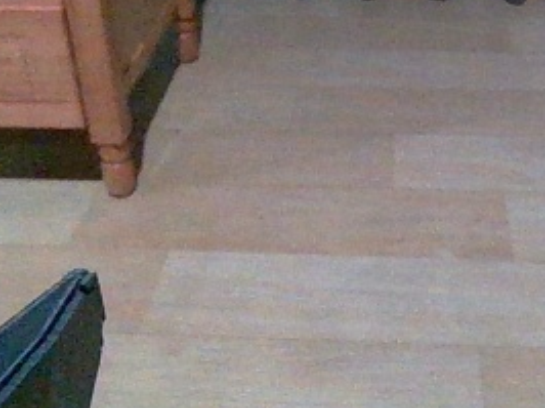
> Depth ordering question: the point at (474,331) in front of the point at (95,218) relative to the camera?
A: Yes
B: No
A: Yes
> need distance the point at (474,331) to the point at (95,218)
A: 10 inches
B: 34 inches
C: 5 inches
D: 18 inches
D: 18 inches
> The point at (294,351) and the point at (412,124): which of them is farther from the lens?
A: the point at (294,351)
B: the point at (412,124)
B: the point at (412,124)
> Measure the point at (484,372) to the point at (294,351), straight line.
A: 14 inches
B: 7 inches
B: 7 inches
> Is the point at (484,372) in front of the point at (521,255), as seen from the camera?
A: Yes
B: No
A: Yes
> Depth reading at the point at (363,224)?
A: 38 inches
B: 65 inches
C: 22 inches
A: 38 inches
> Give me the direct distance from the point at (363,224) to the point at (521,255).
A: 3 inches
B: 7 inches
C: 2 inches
B: 7 inches
